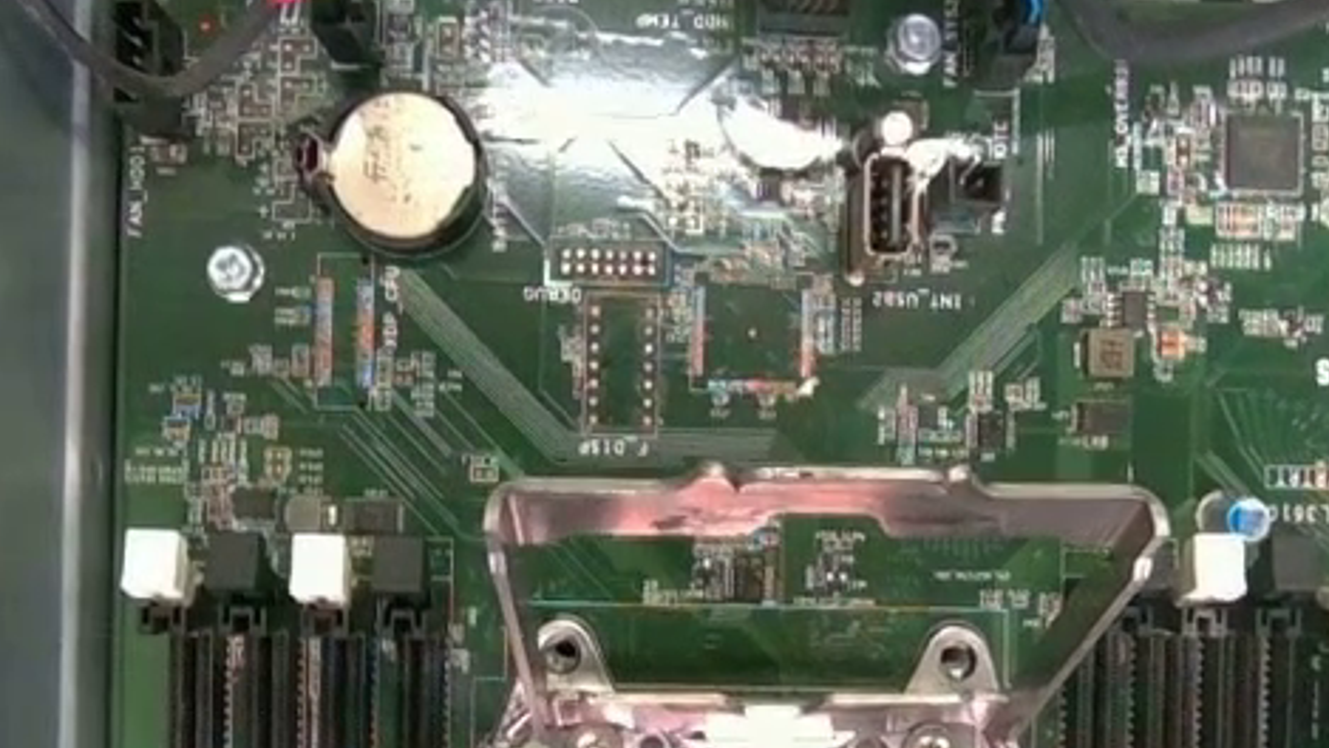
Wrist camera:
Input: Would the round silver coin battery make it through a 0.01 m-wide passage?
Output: no
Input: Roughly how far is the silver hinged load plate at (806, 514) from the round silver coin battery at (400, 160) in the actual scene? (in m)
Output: 0.074 m
